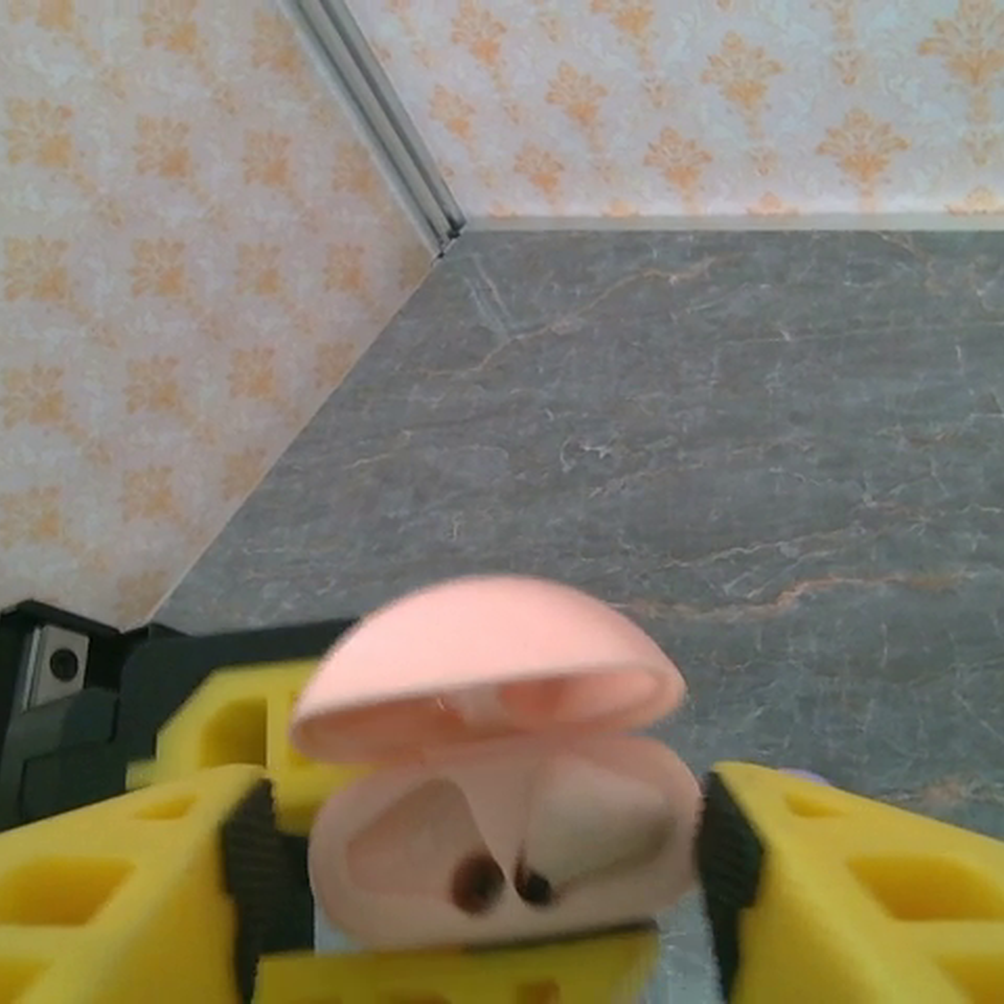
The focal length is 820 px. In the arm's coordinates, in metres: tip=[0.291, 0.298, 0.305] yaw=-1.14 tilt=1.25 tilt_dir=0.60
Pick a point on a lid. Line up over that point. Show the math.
Lid: at (484, 657)
Spot straight below the gripper: (504, 815)
Gap right in the image ~ 0.006 m, ignoring height (the point only appears left of the landing spot because of the viewpoint)
Gap up in the image ~ 0.010 m
Image right, in the arm's axes = (cos(yaw), sin(yaw)) = (cos(-1.14), sin(-1.14)) = (0.418, -0.909)
Image up, in the arm's axes = (-sin(yaw), cos(yaw)) = (0.909, 0.418)
Move = gap right * image right + gap up * image up = 0.006 * (0.418, -0.909) + 0.010 * (0.909, 0.418) = (0.012, -0.001) m
Target = tip + move = (0.291, 0.298) + (0.012, -0.001) = (0.303, 0.297) m
Length of the move = sqrt(0.012**2 + (-0.001)**2) = 0.012 m
Lined up to begin with (within 0.02 m)? 0.012 < 0.02, so yes
